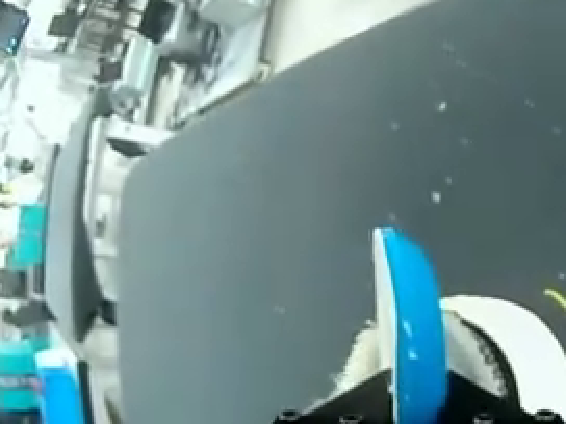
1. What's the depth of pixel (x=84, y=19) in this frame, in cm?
297.2
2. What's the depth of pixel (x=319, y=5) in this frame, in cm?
154.5
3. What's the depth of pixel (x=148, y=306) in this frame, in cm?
49.1
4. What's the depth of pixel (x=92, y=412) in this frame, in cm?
115.0
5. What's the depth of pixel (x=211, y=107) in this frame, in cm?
204.0
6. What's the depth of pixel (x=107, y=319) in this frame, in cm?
118.1
